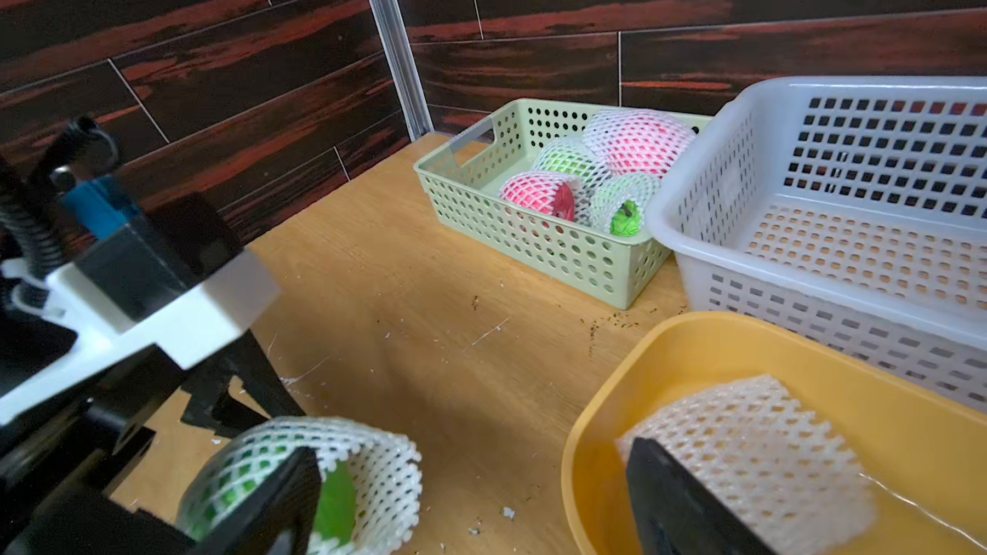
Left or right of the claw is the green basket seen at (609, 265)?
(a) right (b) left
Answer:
a
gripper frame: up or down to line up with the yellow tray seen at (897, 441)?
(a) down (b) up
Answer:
a
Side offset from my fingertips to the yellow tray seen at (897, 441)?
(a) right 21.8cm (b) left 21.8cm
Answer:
a
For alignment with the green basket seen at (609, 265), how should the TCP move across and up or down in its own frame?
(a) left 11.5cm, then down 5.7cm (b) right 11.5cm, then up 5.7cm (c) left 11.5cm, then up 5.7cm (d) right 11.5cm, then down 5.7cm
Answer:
d
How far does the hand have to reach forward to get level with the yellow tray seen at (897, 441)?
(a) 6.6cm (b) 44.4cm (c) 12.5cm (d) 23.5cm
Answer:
a
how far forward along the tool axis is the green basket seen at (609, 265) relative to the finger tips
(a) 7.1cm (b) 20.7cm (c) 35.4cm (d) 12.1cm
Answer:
b
